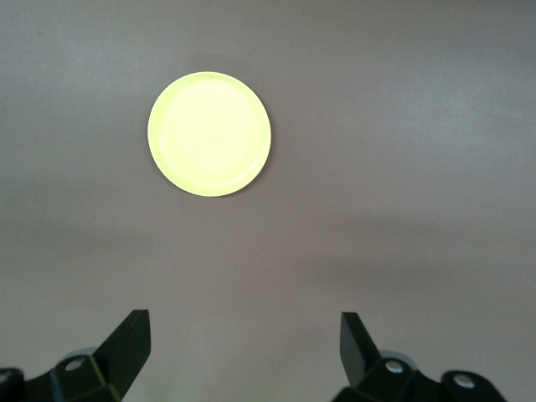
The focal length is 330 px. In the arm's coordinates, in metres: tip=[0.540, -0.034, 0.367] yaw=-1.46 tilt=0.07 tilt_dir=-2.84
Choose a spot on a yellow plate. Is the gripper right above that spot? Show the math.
Yellow plate: at (209, 123)
Going straight down, the gripper lands at: (258, 198)
Offset right in the image ≈ -0.072 m
Offset up in the image ≈ 0.119 m
Image right, in the arm's axes = (cos(yaw), sin(yaw)) = (cos(-1.46), sin(-1.46)) = (0.111, -0.994)
Image up, in the arm's axes = (-sin(yaw), cos(yaw)) = (0.994, 0.111)
Move = offset right · image right + offset up · image up = -0.072 · (0.111, -0.994) + 0.119 · (0.994, 0.111) = (0.110, 0.085) m
New position = tip + move = (0.540, -0.034) + (0.110, 0.085) = (0.650, 0.051) m
Distance to move = √(0.110² + 0.085²) = 0.139 m
Lined up (within 0.02 m)? 0.139 ≥ 0.02, so no
